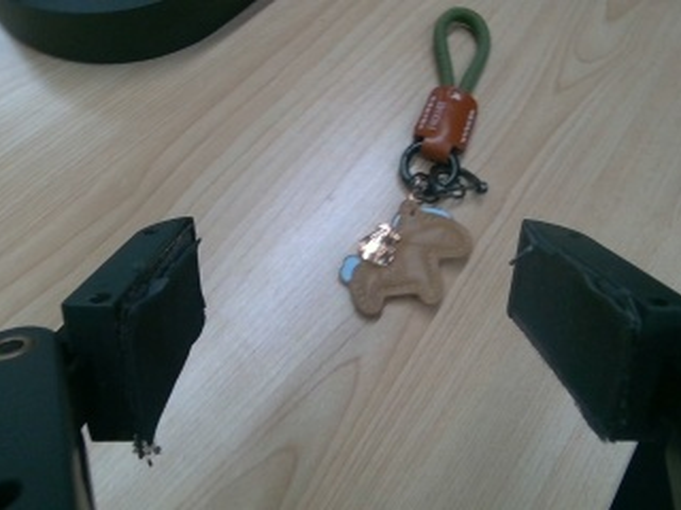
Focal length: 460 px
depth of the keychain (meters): 0.19
